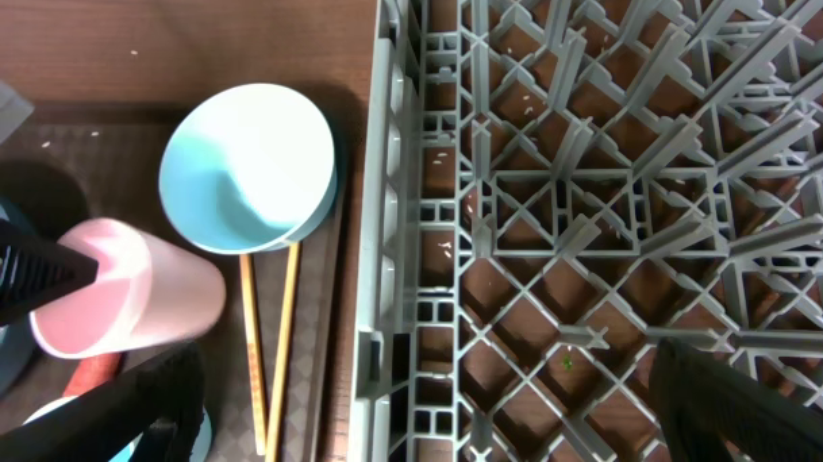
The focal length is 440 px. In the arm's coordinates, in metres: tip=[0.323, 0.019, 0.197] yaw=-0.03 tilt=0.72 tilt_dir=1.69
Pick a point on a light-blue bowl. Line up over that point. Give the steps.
Light-blue bowl: at (247, 170)
Spot straight below the gripper: (469, 355)
Gap right in the image ≈ -0.164 m
Gap up in the image ≈ 0.131 m
Image right, in the arm's axes = (cos(yaw), sin(yaw)) = (cos(-0.03), sin(-0.03)) = (1.000, -0.030)
Image up, in the arm's axes = (-sin(yaw), cos(yaw)) = (0.030, 1.000)
Move = gap right * image right + gap up * image up = -0.164 * (1.000, -0.030) + 0.131 * (0.030, 1.000) = (-0.160, 0.136) m
Target = tip + move = (0.323, 0.019) + (-0.160, 0.136) = (0.163, 0.155) m
Distance to move = sqrt((-0.160)^2 + 0.136^2) = 0.210 m
Lined up before the move (within 0.02 m)? 0.210 >= 0.02, so no
